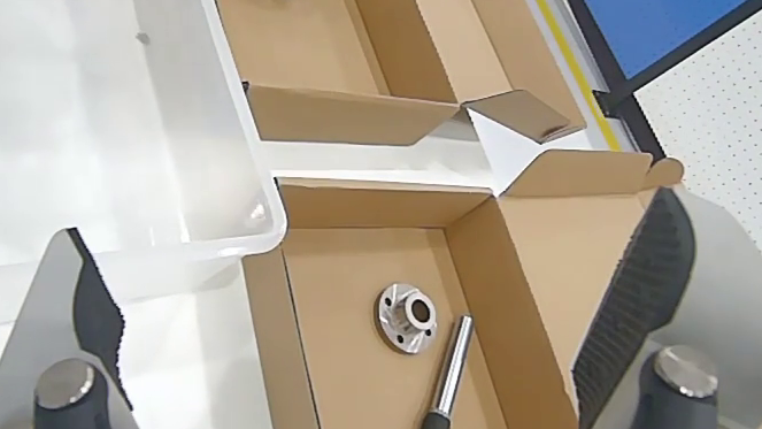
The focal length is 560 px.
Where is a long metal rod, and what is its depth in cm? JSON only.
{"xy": [436, 423], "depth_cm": 37.7}
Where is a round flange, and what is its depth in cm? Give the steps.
Location: (406, 313)
Edge pixels: (381, 292), (430, 342)
Apparent size = sqrt((430 - 381)^2 + (342 - 292)^2) = 70 px
Physical size ≈ 5.3 cm
Depth = focal length * physical size / apparent size = 560 * 5.3 / 70 = 42.4 cm
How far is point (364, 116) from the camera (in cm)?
48.2
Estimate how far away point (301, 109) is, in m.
0.441
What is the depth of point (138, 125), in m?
0.382
